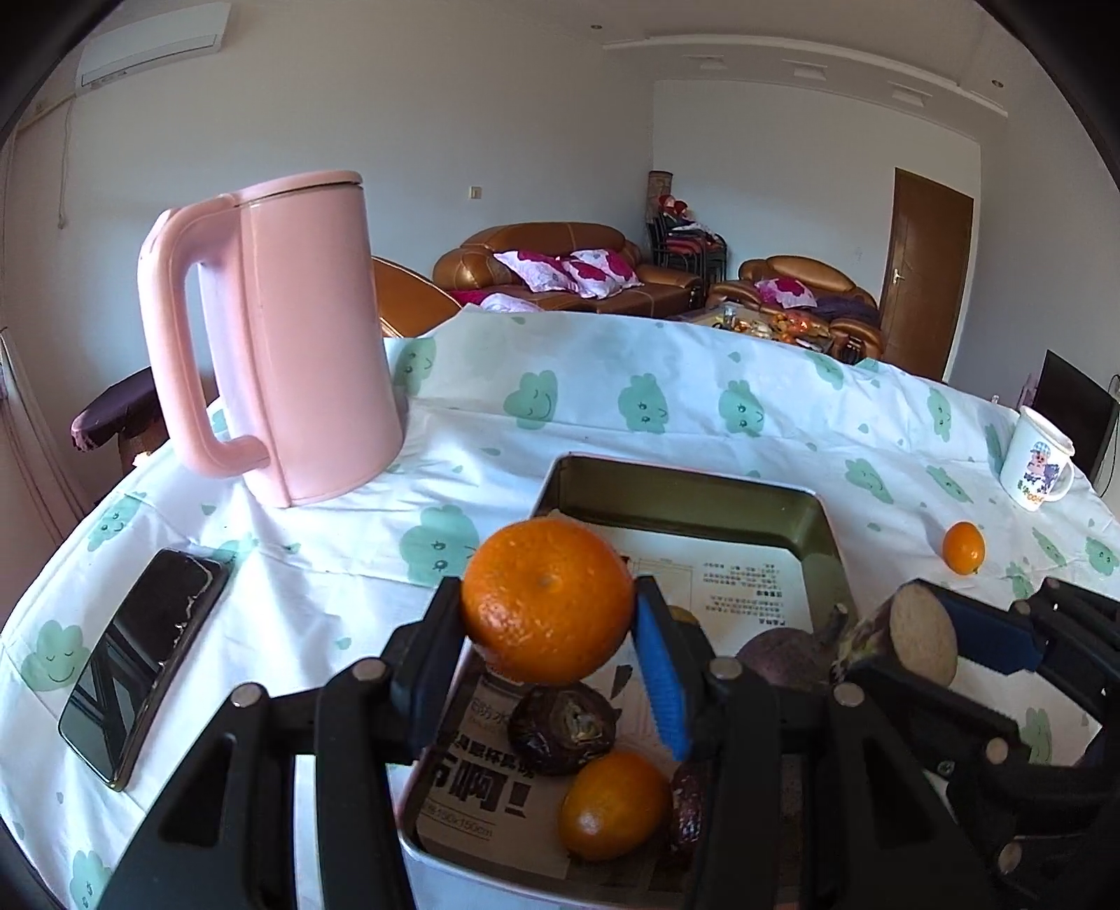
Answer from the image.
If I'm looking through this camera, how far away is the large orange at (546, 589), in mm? 99 mm.
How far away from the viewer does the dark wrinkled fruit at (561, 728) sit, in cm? 12.6 cm.
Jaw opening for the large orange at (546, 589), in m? 0.042 m.
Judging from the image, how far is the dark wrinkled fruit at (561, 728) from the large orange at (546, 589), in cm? 6.4 cm.
